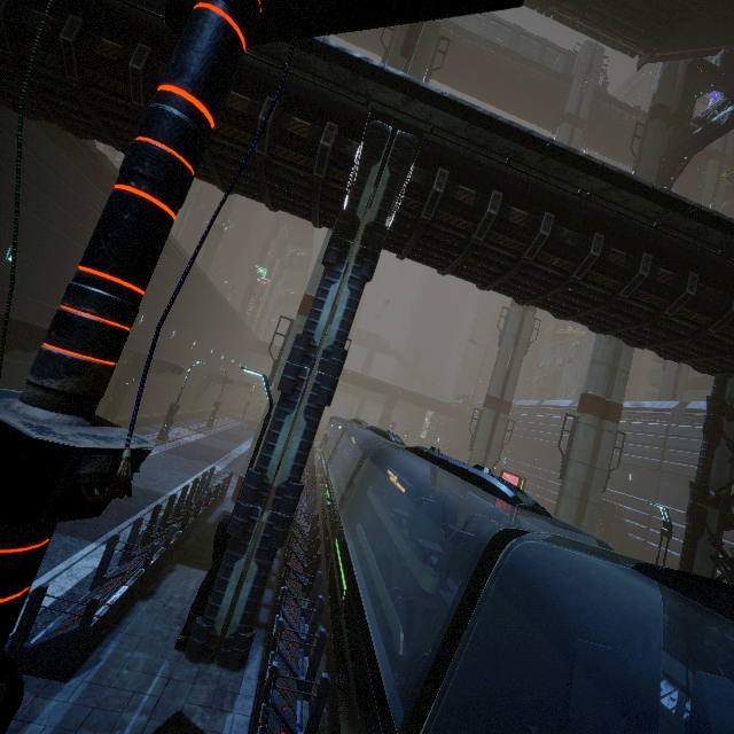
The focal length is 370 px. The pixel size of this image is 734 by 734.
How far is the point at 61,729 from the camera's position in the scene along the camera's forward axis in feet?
16.9

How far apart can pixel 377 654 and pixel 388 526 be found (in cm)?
251

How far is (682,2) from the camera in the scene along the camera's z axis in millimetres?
17047

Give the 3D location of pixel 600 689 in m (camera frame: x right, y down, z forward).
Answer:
(1.91, 2.64, 3.00)

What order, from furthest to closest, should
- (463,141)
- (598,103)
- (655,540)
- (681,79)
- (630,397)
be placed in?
(630,397) > (598,103) > (655,540) > (681,79) > (463,141)

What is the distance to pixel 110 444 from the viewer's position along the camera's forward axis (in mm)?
1428

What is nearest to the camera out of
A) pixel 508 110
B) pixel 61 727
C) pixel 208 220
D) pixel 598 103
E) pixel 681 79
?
pixel 61 727

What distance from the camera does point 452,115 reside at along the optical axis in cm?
784

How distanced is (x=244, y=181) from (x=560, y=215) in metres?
7.76

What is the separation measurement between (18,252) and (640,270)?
21501 mm

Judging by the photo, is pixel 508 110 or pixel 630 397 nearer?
pixel 508 110

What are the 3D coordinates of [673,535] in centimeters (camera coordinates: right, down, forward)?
(2106, 1153, 2519)

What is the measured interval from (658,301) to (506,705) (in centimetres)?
950

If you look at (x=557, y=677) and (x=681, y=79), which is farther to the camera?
(x=681, y=79)

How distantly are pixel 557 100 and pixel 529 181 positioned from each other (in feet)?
129

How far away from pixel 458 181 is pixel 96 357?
8.85 m

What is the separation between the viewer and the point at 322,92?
307 inches

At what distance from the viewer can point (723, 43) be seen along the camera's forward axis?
21141mm

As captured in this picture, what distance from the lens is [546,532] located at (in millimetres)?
36656

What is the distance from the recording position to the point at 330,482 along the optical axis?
58.7ft

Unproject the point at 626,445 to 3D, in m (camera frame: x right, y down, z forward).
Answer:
(21.96, 6.64, 31.03)

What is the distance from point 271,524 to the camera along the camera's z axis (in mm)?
7465
